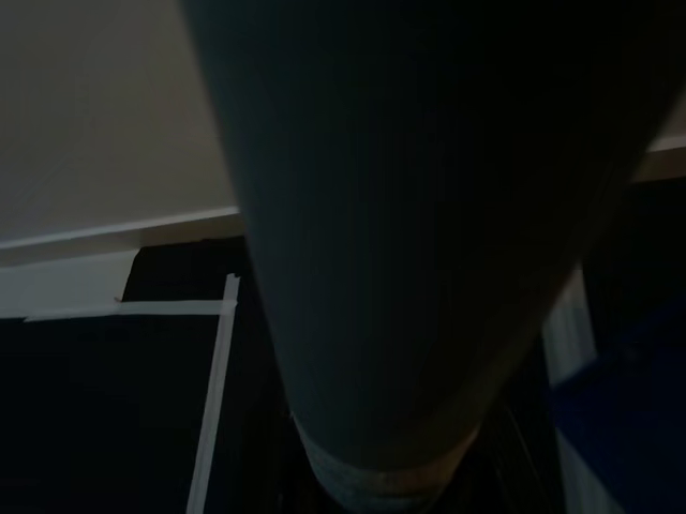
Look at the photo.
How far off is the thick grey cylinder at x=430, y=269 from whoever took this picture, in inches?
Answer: 1.8 in
